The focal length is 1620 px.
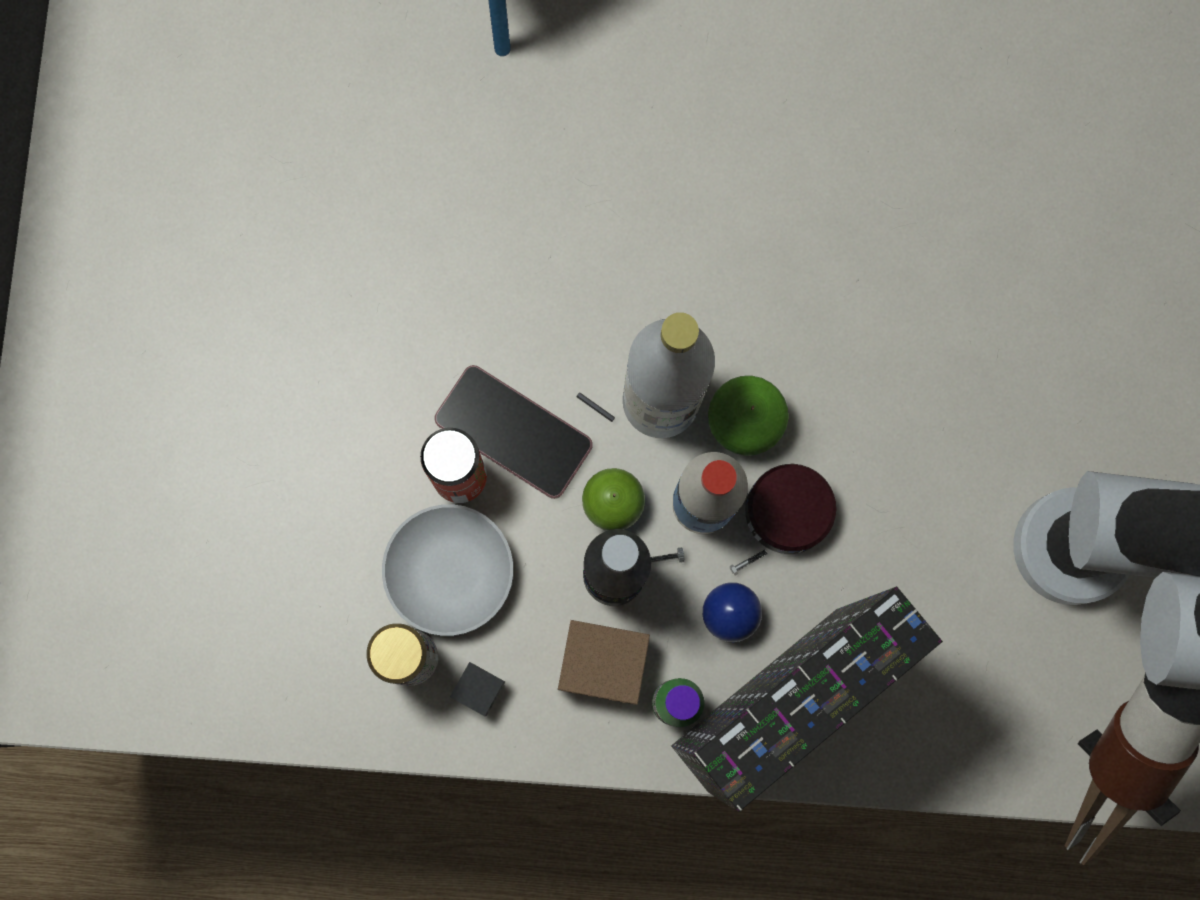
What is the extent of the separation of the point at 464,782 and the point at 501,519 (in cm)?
81.5

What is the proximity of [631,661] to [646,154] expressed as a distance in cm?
51.4

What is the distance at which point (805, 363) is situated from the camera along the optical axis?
1611mm

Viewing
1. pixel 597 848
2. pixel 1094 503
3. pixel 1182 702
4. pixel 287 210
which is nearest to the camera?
pixel 1182 702

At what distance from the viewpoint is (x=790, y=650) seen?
1519 mm

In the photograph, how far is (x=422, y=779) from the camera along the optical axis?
2286 millimetres

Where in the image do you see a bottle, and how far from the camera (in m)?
(616, 567), 1.346 m

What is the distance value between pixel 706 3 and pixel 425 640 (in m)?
0.716

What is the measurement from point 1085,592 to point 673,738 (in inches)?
16.38

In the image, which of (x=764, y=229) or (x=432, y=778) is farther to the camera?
(x=432, y=778)

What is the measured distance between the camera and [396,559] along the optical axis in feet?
5.108

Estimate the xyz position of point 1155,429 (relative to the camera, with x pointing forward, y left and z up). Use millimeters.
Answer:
(1606, -549, 20)

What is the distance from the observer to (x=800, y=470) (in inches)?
61.38

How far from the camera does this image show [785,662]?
1423mm

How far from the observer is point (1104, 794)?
134.1 cm

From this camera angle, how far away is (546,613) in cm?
156.9

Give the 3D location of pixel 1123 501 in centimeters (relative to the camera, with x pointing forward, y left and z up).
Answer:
(135.6, -43.7, -4.3)

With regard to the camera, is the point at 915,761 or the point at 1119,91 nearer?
the point at 915,761
